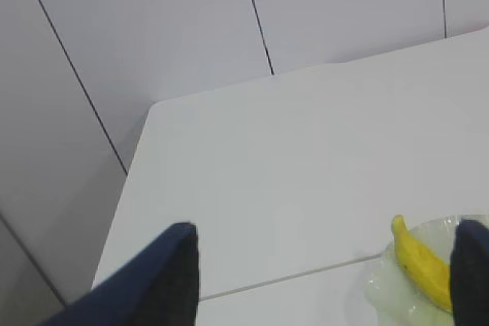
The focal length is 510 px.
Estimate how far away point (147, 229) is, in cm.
78.0
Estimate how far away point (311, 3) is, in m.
1.078
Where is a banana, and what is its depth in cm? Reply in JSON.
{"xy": [424, 268], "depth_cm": 54.8}
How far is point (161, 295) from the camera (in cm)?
9.4
